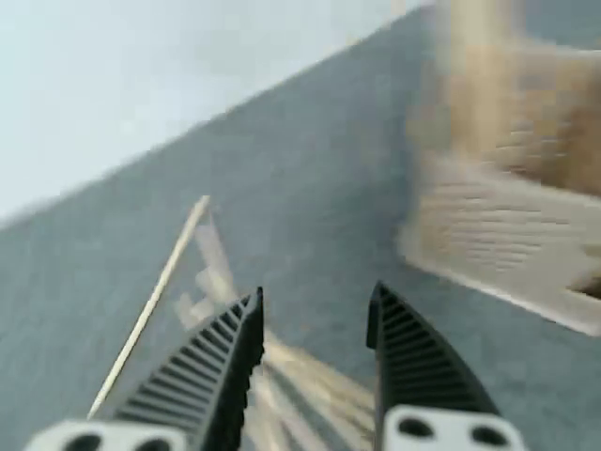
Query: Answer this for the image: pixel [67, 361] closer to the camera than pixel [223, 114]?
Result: yes
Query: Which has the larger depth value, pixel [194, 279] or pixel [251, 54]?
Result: pixel [251, 54]
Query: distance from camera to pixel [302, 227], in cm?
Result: 33.3
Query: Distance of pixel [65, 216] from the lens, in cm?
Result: 37.1
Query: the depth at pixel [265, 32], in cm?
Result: 38.6
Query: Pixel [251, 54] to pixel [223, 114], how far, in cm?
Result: 6.0
